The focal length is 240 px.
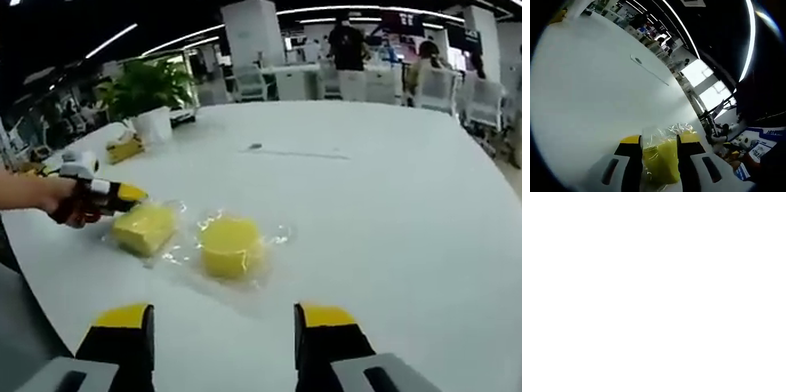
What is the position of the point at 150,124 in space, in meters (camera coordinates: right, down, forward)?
(-0.387, -0.261, 0.770)

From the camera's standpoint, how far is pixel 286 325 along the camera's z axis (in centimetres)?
22.1

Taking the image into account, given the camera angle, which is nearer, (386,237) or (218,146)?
(386,237)

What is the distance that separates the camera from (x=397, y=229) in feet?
1.02

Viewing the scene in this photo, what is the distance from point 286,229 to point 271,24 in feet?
19.43

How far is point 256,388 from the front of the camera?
0.16 metres

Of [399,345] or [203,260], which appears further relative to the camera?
[203,260]

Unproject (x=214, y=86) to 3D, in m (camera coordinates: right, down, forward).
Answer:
(-1.006, -2.535, 5.089)

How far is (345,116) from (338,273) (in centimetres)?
67.0

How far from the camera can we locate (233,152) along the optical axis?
620mm

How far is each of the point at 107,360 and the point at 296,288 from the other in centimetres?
23.1

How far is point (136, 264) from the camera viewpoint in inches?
12.34

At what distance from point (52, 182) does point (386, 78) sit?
3.23 m

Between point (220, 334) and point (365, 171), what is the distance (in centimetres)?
39.5

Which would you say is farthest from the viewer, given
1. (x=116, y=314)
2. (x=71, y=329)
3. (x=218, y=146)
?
(x=218, y=146)

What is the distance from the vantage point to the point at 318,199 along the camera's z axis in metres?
0.40

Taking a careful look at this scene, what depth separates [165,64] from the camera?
734mm

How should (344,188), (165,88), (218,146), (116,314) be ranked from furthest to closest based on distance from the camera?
(165,88)
(218,146)
(344,188)
(116,314)

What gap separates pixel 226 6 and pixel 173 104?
216.18 inches

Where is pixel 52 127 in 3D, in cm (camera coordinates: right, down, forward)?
(-449.5, -157.9, 366.5)

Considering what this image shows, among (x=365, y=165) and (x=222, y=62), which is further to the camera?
(x=222, y=62)

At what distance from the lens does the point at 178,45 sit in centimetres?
466.0

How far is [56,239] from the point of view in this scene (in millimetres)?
386
